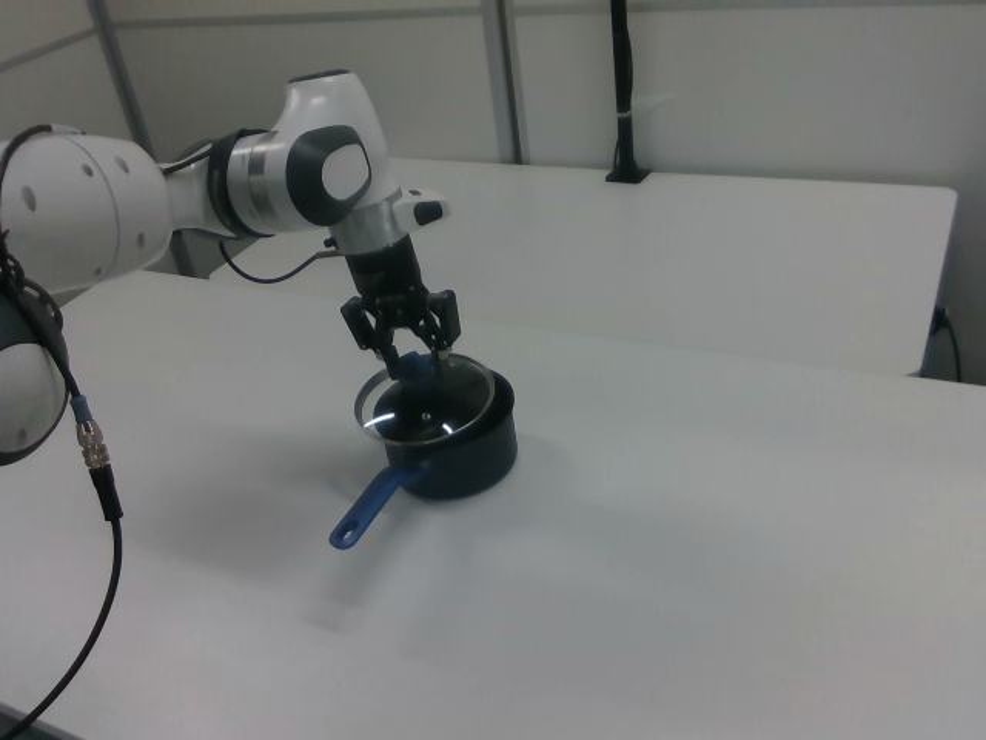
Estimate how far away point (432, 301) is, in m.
1.029
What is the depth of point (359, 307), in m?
1.074
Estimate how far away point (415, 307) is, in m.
1.034
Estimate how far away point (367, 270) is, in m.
1.000
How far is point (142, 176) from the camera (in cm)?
68.4
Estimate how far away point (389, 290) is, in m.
1.008
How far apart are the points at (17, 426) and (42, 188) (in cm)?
16.4
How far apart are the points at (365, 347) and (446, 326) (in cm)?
11.7
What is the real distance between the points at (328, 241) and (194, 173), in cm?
15.9
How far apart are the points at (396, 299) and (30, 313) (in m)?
0.496
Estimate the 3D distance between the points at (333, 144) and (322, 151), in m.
0.018
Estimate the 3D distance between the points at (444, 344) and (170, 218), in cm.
39.5
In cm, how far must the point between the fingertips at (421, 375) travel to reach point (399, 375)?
2.9
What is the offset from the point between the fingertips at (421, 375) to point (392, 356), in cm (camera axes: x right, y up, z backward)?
-3.4, 2.2, 0.1
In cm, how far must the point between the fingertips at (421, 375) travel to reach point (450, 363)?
4.5
